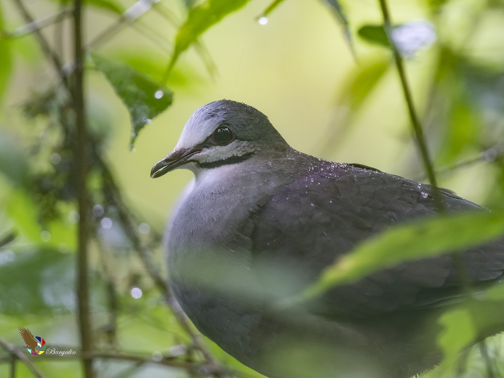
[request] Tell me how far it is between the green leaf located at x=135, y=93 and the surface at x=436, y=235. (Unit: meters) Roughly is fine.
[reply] around 0.14 m
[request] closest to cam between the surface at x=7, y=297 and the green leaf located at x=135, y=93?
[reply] the green leaf located at x=135, y=93
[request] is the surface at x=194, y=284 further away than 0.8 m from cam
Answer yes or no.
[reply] no
